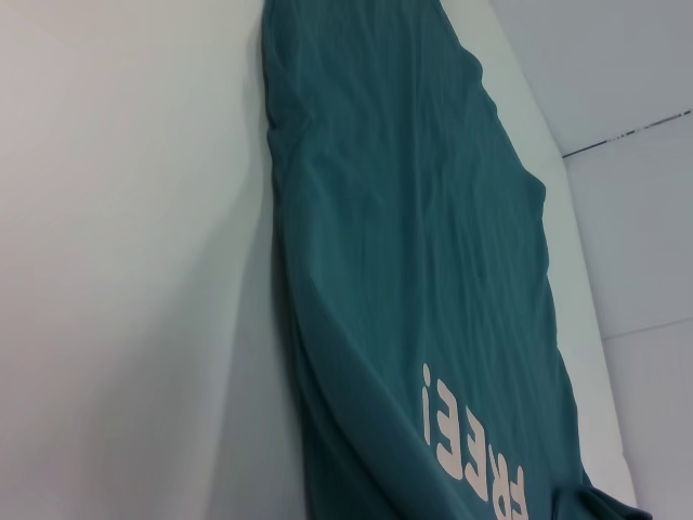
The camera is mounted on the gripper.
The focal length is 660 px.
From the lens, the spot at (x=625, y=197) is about 1113 mm away.
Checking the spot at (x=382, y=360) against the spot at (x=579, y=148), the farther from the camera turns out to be the spot at (x=579, y=148).
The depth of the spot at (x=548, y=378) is 624 mm.
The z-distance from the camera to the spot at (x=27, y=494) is 156 mm.
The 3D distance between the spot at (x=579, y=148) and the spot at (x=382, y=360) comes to 990 mm.
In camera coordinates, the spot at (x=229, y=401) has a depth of 228 mm.
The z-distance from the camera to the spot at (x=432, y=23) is 633 mm.
